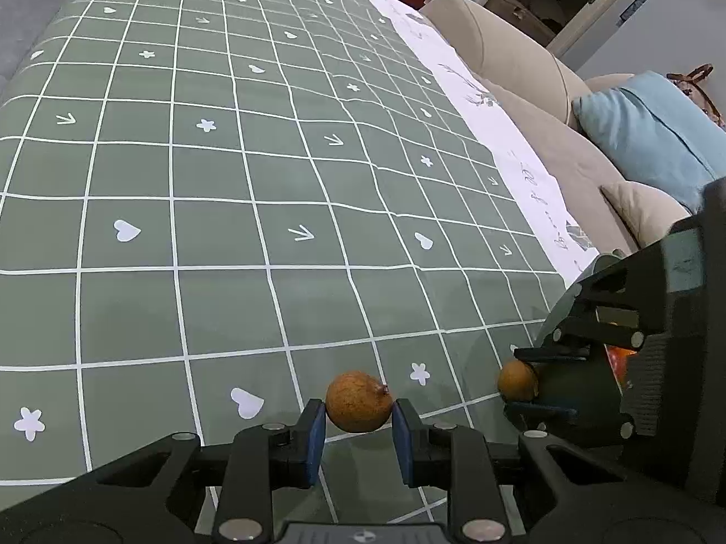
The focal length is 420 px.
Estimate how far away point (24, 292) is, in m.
0.141
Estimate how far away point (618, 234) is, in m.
0.567
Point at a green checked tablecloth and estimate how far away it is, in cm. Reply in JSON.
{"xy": [195, 230], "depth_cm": 20.5}
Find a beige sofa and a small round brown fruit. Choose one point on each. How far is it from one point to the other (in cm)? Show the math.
Beige sofa: pixel (522, 102), depth ≈ 70.2 cm
Small round brown fruit: pixel (360, 403), depth ≈ 14.5 cm
Offset in the image plane ≈ 54.7 cm
Depth offset = 70.2 - 14.5 = 55.7 cm
Straight-line distance = √(offset in the image plane² + depth offset²) = √(54.7² + 55.7²) = 78.1 cm
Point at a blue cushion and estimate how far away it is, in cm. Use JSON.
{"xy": [655, 130], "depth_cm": 80.1}
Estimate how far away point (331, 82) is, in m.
0.354
